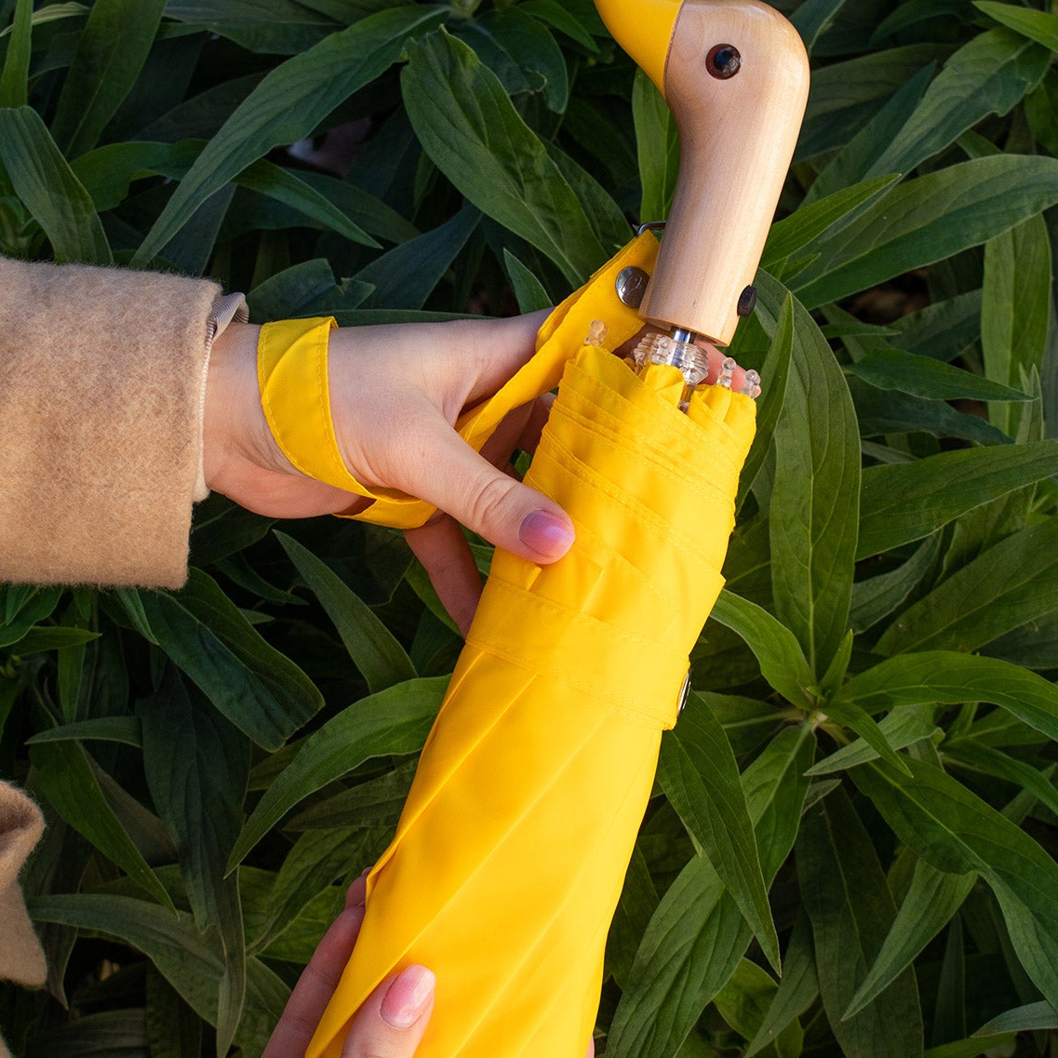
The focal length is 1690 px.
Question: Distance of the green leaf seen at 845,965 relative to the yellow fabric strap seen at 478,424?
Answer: Roughly 0.228 m

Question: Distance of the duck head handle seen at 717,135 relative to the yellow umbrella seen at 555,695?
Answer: Roughly 0.157 m

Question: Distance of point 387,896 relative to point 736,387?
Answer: Roughly 0.171 m

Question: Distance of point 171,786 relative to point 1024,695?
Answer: Roughly 0.295 m

